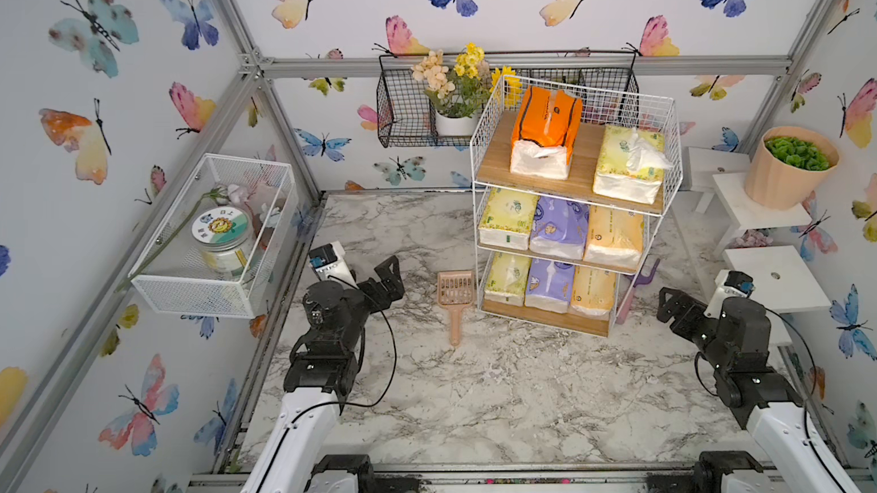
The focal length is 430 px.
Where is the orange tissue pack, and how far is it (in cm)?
(545, 131), 64.8 cm
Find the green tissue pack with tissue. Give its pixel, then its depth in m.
(631, 162), 0.630 m
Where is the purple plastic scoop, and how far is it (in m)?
(638, 278), 1.054 m
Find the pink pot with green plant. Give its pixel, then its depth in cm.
(787, 166), 79.0 cm
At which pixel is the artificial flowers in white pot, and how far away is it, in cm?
(458, 100), 94.2 cm
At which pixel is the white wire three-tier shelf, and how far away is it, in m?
(574, 187), 0.676 m
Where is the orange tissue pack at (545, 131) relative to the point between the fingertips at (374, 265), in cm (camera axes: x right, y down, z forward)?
30.3, -21.3, -15.8
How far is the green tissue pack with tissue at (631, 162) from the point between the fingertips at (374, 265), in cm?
48.9
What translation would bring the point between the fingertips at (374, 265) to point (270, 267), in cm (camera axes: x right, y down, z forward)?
-14.7, -0.4, -9.2
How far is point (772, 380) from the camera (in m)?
0.59
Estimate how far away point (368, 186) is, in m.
1.26
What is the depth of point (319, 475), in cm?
63.6
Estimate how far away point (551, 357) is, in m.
0.93
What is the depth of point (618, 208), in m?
0.65
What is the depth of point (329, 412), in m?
0.55
